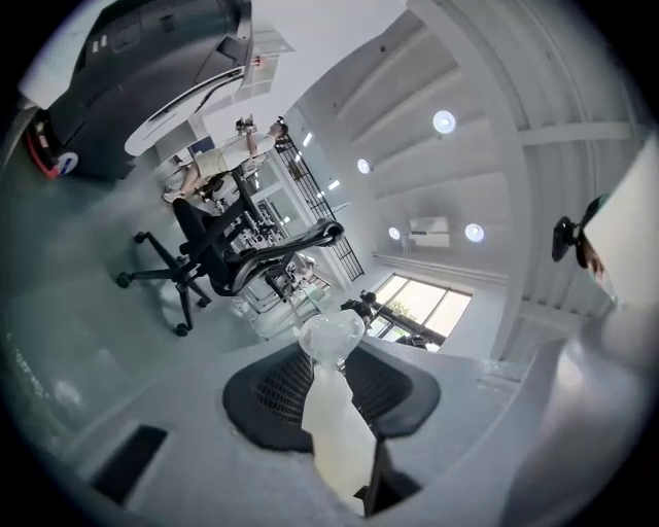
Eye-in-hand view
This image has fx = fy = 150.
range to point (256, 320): 187 centimeters
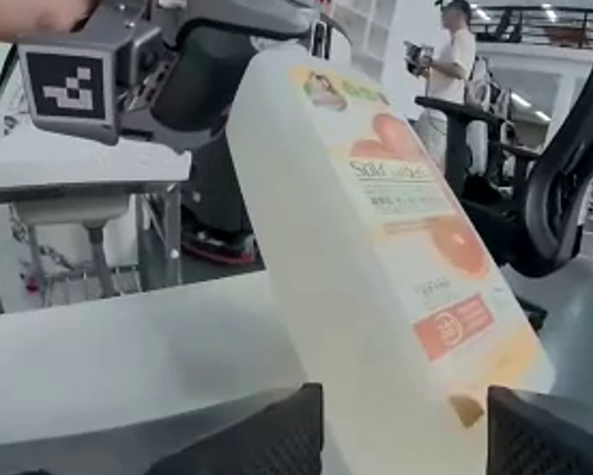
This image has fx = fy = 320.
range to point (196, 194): 138 centimeters
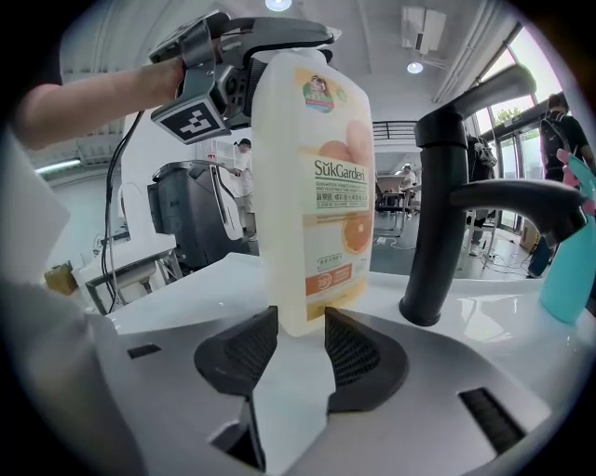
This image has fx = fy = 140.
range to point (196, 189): 101 centimeters
